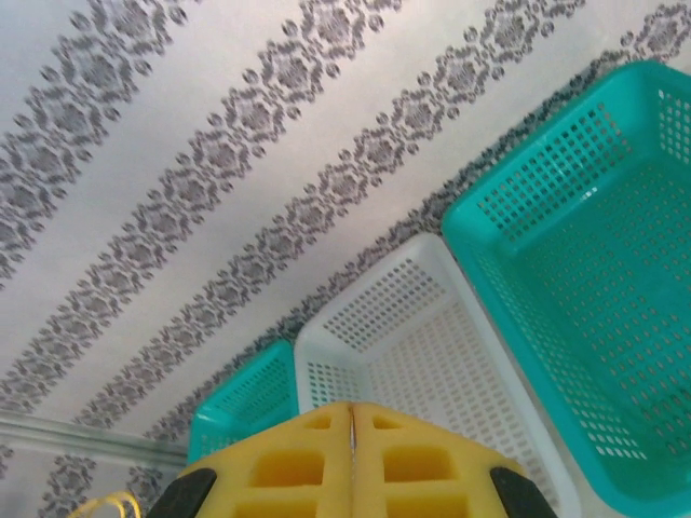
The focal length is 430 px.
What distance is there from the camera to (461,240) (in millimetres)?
488

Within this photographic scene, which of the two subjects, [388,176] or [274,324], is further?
[274,324]

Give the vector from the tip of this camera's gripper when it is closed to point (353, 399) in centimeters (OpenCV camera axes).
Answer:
(1.0, 15.4, 49.5)

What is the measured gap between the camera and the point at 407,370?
57.5 cm

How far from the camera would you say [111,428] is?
2.645ft

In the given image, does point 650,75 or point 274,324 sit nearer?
point 650,75

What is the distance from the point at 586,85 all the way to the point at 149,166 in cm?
49.9

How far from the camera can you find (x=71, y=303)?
0.577 meters

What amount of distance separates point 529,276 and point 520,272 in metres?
0.011

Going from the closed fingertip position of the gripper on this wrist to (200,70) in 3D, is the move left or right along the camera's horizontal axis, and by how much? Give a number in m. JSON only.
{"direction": "left", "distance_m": 0.140}

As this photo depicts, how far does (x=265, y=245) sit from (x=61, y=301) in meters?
0.289

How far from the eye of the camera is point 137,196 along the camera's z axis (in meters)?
0.485

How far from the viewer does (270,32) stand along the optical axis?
1.285 feet

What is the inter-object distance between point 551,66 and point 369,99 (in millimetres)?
202

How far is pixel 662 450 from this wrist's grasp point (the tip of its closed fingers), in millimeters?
392

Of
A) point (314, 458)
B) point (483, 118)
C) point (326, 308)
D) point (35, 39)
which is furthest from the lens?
point (326, 308)

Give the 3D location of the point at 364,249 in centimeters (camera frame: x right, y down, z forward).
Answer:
(2.6, -1.9, 60.0)

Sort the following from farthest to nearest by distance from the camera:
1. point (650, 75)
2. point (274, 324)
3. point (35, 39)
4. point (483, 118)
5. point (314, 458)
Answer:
point (274, 324) → point (483, 118) → point (650, 75) → point (35, 39) → point (314, 458)

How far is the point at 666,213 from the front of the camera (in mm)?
433

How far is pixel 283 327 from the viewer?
27.05 inches

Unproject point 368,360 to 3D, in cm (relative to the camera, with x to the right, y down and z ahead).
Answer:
(3.4, 14.4, 63.0)

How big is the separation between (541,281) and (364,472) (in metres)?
0.490

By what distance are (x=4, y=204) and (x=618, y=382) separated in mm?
661

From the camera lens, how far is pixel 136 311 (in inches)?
23.94

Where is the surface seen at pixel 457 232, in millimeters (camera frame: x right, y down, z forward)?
(131, -36, 498)

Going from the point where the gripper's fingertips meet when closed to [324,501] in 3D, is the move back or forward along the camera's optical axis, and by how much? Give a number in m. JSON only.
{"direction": "back", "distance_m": 0.037}

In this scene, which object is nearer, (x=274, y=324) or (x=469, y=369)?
(x=469, y=369)
